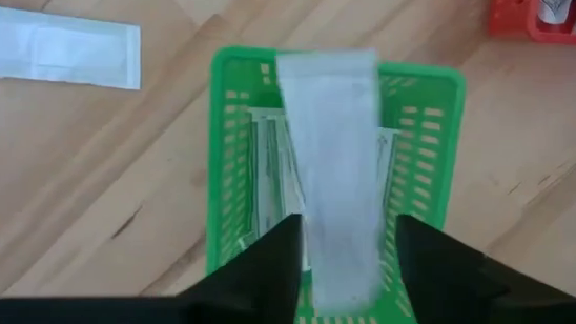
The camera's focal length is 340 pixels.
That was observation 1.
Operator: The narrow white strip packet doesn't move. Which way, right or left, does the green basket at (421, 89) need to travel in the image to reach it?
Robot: Left
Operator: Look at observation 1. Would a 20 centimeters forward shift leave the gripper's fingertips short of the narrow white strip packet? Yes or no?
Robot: No
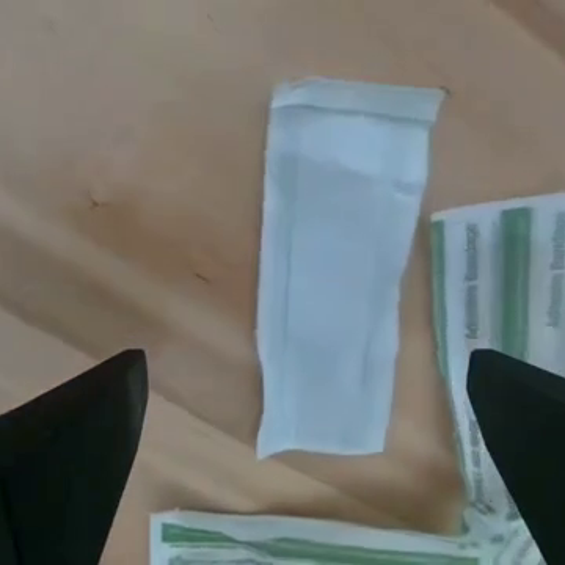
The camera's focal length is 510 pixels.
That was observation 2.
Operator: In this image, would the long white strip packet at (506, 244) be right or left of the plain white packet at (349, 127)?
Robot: Right
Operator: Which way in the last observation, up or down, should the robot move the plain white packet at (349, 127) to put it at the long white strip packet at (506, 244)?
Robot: Down
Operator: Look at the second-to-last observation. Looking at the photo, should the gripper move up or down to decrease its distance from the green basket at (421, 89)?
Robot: Up
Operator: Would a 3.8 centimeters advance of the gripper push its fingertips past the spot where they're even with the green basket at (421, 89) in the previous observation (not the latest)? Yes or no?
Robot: No
